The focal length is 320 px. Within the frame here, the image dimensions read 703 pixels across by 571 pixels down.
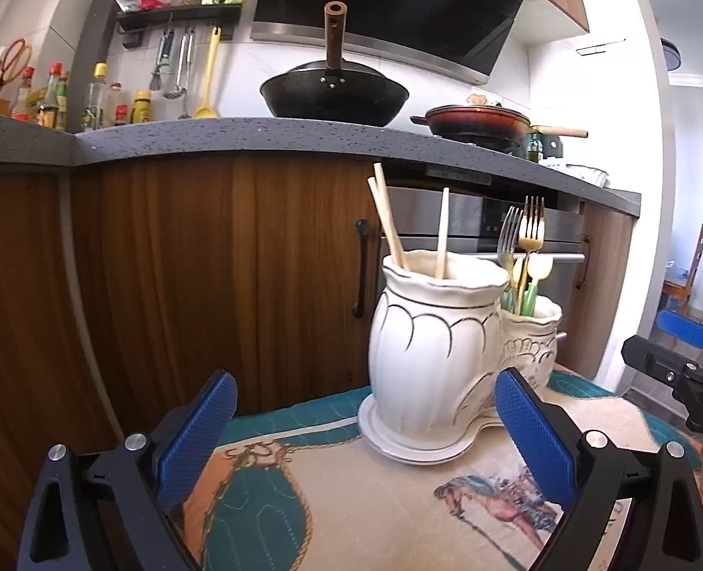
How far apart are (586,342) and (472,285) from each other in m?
1.03

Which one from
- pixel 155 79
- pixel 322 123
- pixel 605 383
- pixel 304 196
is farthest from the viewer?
pixel 605 383

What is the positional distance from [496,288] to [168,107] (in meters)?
0.99

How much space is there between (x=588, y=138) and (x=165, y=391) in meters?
1.55

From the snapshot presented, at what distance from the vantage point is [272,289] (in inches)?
18.02

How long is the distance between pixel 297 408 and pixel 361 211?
0.985ft

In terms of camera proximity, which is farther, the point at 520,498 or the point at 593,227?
the point at 593,227

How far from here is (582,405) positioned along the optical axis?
0.893 feet

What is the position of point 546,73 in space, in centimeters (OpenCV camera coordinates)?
(88.9, -98.6, 104.5)

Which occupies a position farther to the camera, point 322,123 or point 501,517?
point 322,123

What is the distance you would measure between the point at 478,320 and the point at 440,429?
8.4 centimetres

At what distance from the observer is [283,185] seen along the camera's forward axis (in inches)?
16.55

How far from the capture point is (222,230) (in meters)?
0.41

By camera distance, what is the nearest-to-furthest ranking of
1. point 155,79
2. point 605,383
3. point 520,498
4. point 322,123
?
point 520,498, point 322,123, point 155,79, point 605,383

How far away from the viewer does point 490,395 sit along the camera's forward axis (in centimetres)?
21.5

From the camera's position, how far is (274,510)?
17.1 cm

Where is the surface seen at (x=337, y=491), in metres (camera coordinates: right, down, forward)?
(-0.011, 0.145, 0.195)

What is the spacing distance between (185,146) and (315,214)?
20.5cm

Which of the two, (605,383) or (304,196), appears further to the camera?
(605,383)

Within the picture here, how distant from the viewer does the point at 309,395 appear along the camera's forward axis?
53.3 centimetres

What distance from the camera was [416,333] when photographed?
0.611ft

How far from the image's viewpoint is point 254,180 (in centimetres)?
40.5

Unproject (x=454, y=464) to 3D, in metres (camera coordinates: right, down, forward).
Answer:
(0.081, 0.144, 0.220)
